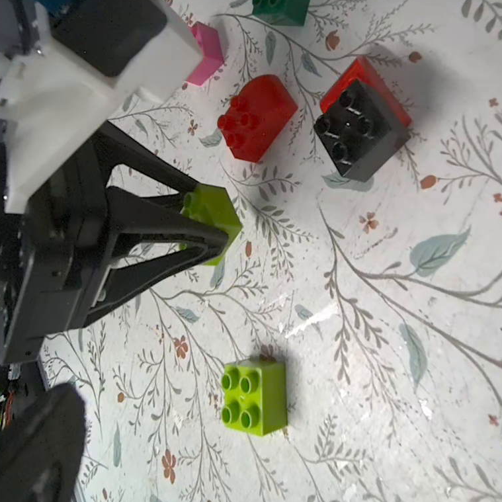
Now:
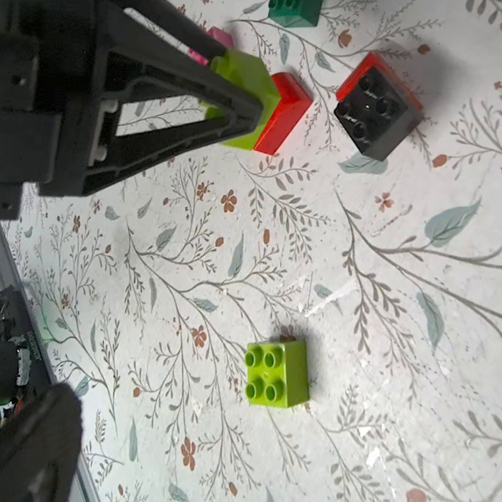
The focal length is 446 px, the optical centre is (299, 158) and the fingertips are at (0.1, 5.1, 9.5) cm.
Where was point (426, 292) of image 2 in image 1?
[410, 324]
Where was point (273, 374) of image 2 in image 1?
[249, 399]
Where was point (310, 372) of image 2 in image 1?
[289, 396]
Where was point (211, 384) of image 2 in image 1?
[191, 398]
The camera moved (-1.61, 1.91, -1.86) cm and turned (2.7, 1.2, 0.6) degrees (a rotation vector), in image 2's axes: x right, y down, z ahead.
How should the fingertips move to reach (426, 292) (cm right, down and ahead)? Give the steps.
In image 1: (410, 324)
Lens distortion: small
Corrected for the turn = (410, 324) rotated by (-2.7, -1.2, -0.6) degrees = (404, 346)
Disparity in y = 346 − 292 = 54 px
Pixels from centre = 346 − 158 = 188 px
Depth = (focal length × move down − pixels from centre × move ahead) / disparity = (446 × 1.91 − 188 × (-1.86)) / 54 = (851.86 − (-349.68)) / 54 = 1201.54 / 54 = 22.3 cm
Right of the camera ≈ 6.3 cm
Down from the camera ≈ 6.2 cm
From the fingertips = (right, down, depth) − fingertips = (6.3, 6.2, 22.3) − (0.1, 5.1, 9.5) = (6.2, 1.1, 12.8) cm
Would closing now pinch that exact spot? no
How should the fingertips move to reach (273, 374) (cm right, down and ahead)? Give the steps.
In image 1: (249, 399)
Lens distortion: small
Corrected for the turn = (249, 399) rotated by (-2.7, -1.2, -0.6) degrees = (241, 428)
Disparity in y = 428 − 374 = 54 px
Pixels from centre = 428 − 158 = 270 px
Depth = (focal length × move down − pixels from centre × move ahead) / disparity = (446 × 1.91 − 270 × (-1.86)) / 54 = (851.86 − (-502.2)) / 54 = 1354.06 / 54 = 25.1 cm
Right of the camera ≈ -1.5 cm
Down from the camera ≈ 11.3 cm
From the fingertips = (right, down, depth) − fingertips = (-1.5, 11.3, 25.1) − (0.1, 5.1, 9.5) = (-1.6, 6.2, 15.6) cm
Would closing now pinch that exact spot? no
